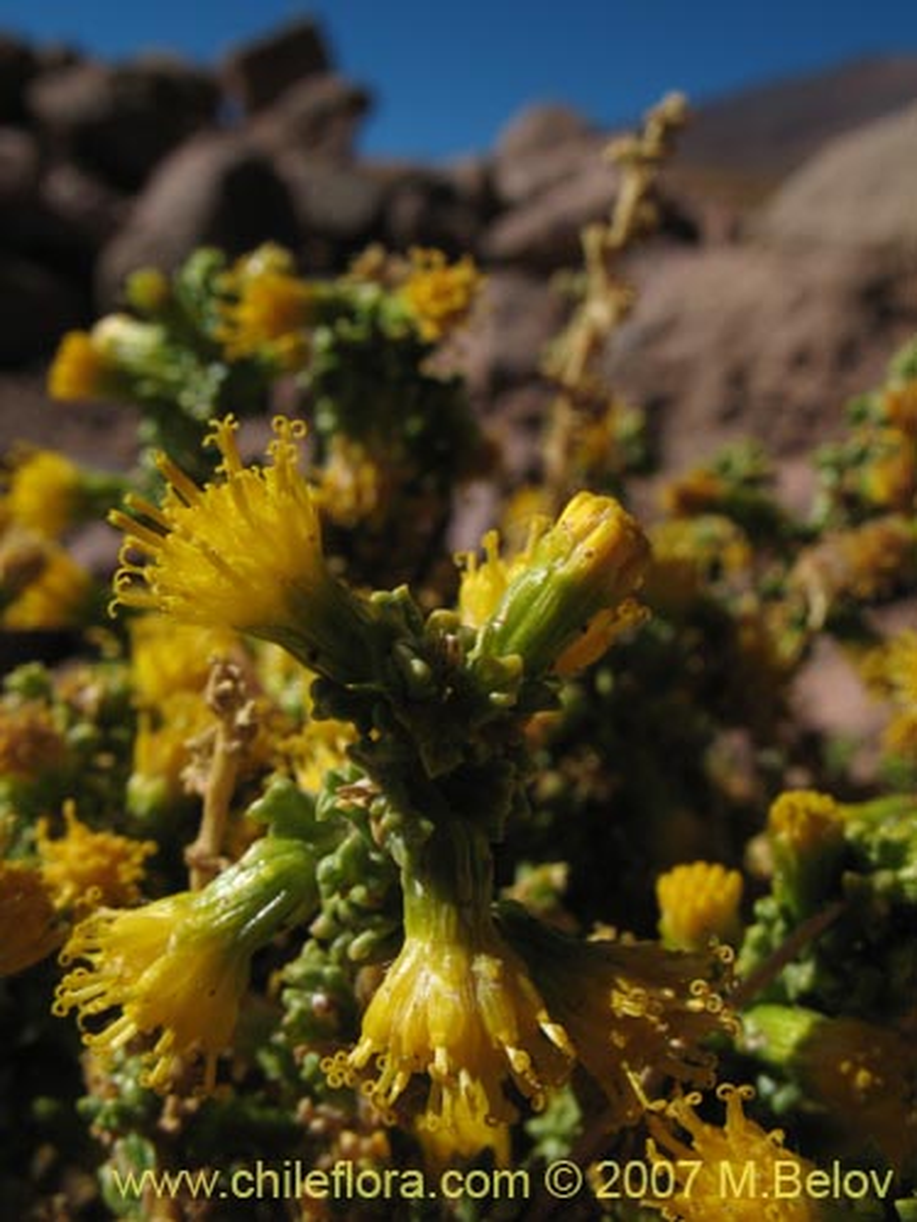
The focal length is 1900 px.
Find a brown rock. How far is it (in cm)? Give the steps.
Position in the image: (201, 208)
Endpoints: (99, 267), (275, 172)
Apparent size = √((275 - 99)² + (267 - 172)²) = 200 px
True size ≈ 38.0 cm
Depth = focal length · true size / apparent size = 1900 · 38.0 / 200 = 361.0 cm
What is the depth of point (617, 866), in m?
1.836
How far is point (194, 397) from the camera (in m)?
1.808
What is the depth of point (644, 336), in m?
2.905
